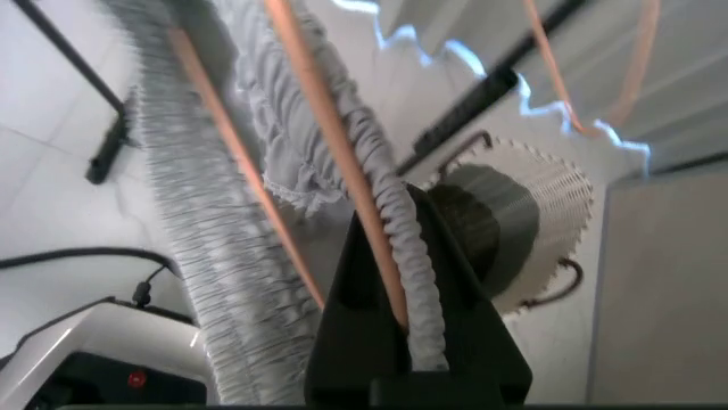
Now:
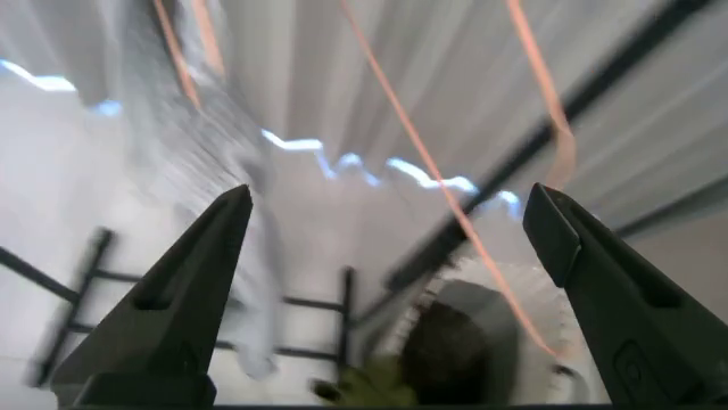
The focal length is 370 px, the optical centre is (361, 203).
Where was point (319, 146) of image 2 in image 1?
[375, 10]
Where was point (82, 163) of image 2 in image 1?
out of view
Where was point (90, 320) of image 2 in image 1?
[138, 133]
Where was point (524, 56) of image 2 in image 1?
out of view
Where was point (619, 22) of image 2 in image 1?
out of view
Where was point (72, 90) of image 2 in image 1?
out of view
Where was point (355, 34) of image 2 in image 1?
out of view
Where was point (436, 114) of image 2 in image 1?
out of view
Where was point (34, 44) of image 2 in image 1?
out of view
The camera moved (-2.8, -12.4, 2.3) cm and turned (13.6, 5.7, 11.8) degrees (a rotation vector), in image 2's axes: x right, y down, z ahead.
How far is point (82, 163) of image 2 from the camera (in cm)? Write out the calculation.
In image 1: out of view, so can't triangulate
Estimated depth ~ 119.3 cm
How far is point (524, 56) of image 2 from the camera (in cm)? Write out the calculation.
In image 1: out of view, so can't triangulate
Estimated depth ~ 90.5 cm
